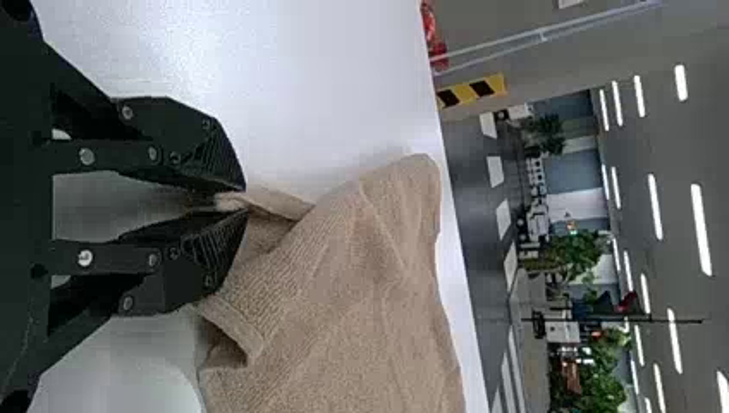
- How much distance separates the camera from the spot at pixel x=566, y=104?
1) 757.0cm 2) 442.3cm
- 1)
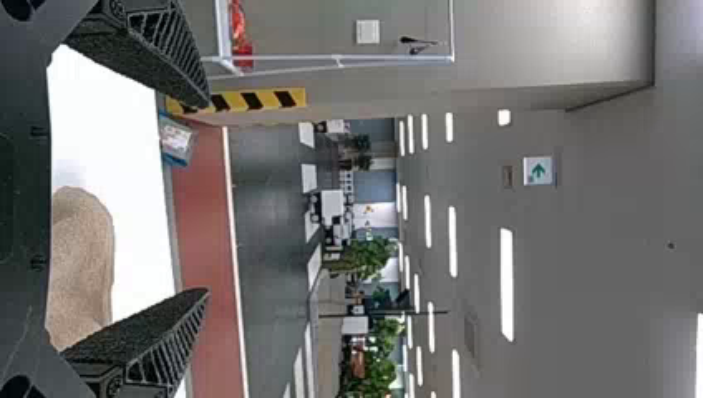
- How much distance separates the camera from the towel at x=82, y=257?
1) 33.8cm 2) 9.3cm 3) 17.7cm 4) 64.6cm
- 1)
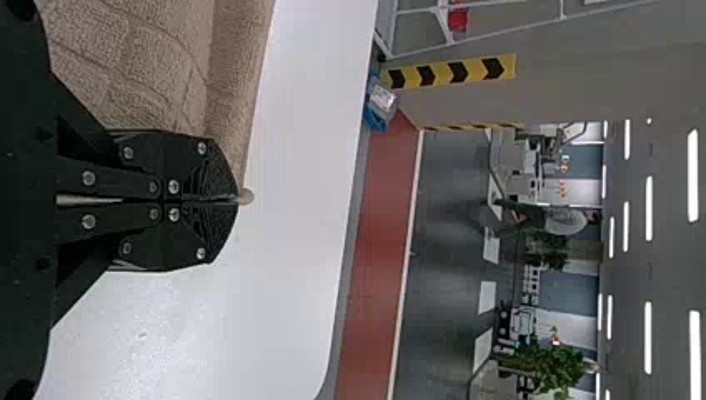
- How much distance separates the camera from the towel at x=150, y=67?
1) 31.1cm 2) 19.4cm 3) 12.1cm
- 2)
